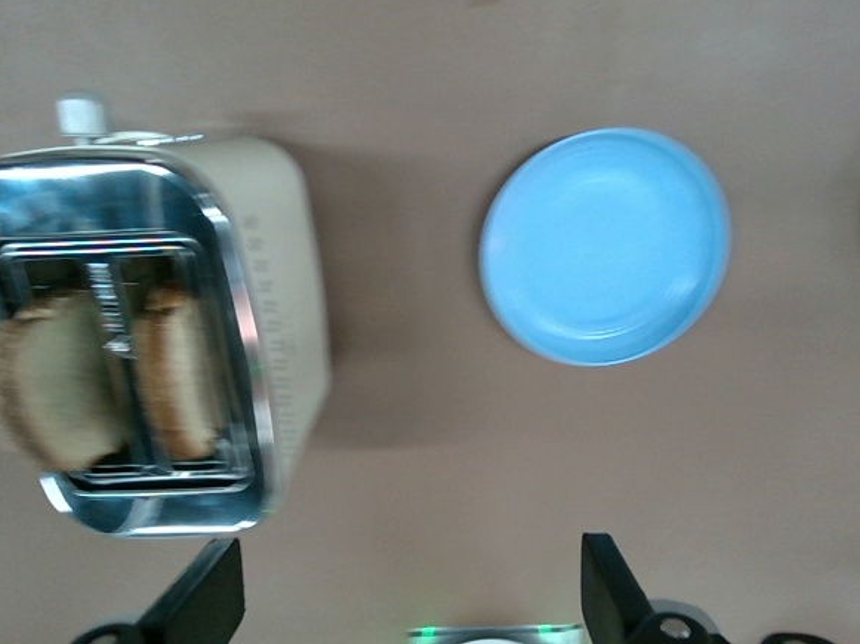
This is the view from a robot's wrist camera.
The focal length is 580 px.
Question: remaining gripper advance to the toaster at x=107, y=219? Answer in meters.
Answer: 0.146 m

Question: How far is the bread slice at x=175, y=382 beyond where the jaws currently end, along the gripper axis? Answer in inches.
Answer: 6.1 in

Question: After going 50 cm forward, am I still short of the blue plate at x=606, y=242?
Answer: no

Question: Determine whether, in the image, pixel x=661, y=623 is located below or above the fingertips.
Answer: below

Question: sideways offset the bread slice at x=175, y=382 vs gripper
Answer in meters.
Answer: 0.143 m to the left

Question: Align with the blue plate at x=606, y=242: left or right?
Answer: right

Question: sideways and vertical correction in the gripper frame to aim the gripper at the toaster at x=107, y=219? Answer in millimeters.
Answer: 172 mm to the left, 108 mm up

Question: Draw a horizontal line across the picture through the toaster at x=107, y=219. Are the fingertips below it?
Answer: yes

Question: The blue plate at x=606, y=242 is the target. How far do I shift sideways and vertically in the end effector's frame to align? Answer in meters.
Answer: 0.140 m to the right, 0.108 m up

